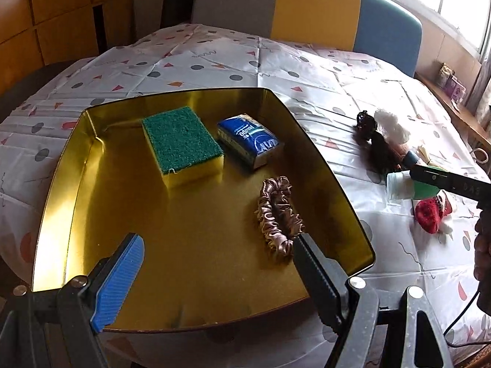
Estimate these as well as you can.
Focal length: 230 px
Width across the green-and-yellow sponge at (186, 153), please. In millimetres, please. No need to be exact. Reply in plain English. Side to side, the width of the green-and-yellow sponge at (186, 153) is about 69 millimetres.
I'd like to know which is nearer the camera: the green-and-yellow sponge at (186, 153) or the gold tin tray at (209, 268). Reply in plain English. The nearer to the camera, of the green-and-yellow sponge at (186, 153) and the gold tin tray at (209, 268), is the gold tin tray.
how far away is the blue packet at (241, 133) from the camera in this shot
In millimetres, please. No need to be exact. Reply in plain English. The blue packet at (241, 133) lies at roughly 269 millimetres from the camera.
